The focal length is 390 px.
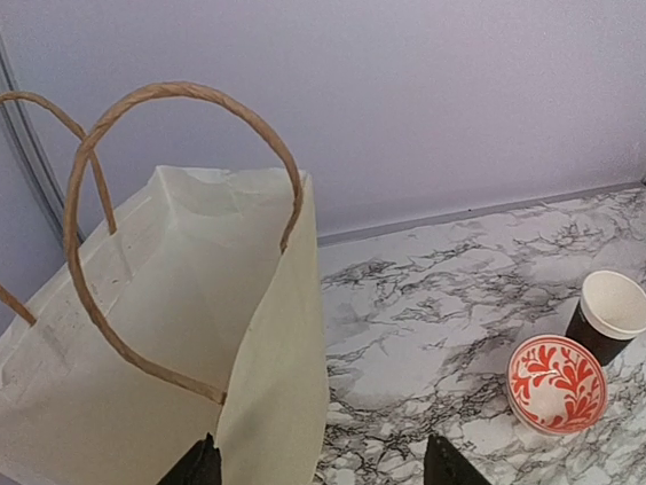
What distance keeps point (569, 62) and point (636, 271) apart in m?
0.357

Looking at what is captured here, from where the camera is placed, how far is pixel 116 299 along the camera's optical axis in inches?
8.66

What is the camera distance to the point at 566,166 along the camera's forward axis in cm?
63.9

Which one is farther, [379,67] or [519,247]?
[519,247]

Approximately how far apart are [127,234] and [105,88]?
302 millimetres

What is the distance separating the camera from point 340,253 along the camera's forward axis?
0.571 meters

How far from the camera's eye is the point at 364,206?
604 millimetres

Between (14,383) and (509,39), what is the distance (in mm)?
652

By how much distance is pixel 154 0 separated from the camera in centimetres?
36.0

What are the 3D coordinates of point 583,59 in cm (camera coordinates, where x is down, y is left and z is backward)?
(-31.4, -44.0, -50.4)

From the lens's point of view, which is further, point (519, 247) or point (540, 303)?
point (519, 247)

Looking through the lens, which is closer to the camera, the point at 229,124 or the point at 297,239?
the point at 297,239

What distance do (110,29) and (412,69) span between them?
0.391m

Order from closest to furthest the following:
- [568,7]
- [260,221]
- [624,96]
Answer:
1. [260,221]
2. [568,7]
3. [624,96]

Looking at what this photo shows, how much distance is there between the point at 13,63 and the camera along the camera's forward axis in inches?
13.68

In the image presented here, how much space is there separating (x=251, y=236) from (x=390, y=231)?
14.87 inches

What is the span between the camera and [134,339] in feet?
0.745

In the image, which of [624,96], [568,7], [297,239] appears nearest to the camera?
[297,239]

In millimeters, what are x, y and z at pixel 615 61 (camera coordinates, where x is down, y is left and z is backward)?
(-333, -529, -511)

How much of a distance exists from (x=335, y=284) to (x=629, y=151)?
0.715m

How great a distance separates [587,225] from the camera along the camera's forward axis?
0.580m

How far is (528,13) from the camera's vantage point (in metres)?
0.447

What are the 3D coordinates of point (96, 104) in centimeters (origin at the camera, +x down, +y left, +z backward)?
(-17.9, 28.8, -41.7)
